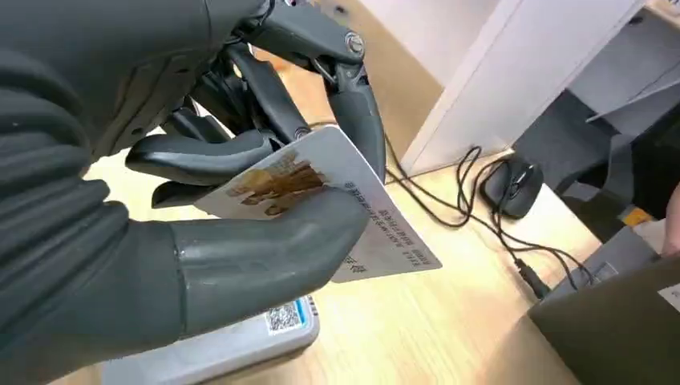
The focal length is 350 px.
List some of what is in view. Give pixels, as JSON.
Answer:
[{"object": "card", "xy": [388, 241]}, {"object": "QR label", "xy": [285, 318]}]

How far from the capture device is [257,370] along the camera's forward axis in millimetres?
236
